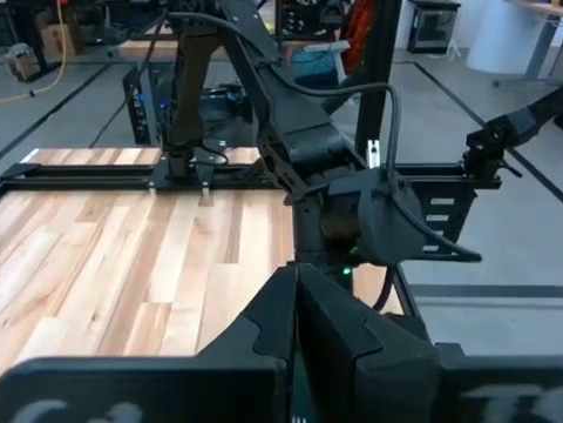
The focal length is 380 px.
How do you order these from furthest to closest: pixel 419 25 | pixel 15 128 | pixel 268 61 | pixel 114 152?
pixel 419 25 > pixel 15 128 > pixel 114 152 > pixel 268 61

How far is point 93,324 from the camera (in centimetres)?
49.1

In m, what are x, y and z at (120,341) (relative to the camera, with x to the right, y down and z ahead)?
(-0.208, 0.166, 0.472)

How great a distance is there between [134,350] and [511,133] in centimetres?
70.8

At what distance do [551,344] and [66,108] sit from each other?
3.88 m

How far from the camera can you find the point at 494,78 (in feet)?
14.27

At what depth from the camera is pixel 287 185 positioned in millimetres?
365

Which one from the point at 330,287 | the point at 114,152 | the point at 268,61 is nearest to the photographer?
the point at 330,287

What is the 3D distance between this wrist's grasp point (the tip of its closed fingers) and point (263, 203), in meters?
0.63

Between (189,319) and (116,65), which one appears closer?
(189,319)

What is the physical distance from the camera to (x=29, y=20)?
13.445 feet

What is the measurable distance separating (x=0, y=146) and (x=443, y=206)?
3.24 m

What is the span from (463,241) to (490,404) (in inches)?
84.71

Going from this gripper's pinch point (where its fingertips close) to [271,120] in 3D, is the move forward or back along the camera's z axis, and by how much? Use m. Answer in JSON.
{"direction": "forward", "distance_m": 0.253}

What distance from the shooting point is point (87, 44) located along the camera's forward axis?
4630 millimetres

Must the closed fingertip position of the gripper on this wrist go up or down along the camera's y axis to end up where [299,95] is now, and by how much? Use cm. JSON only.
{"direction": "up", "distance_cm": 13.7}

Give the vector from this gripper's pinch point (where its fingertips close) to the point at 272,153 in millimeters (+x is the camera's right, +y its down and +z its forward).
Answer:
(-13, -76, 255)

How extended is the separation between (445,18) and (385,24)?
5.13m

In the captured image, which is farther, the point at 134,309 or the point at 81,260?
the point at 81,260

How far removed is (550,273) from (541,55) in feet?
10.71

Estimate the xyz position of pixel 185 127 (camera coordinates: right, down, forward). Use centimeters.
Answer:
(-17.3, -15.1, 67.5)

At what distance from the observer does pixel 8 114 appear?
10.802 ft

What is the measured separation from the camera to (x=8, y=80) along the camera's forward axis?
4.05 meters

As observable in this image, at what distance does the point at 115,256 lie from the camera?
0.60m

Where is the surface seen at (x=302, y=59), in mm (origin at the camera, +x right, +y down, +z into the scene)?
(105, -817, 2057)

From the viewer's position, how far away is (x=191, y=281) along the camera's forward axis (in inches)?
22.12

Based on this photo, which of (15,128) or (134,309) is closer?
(134,309)
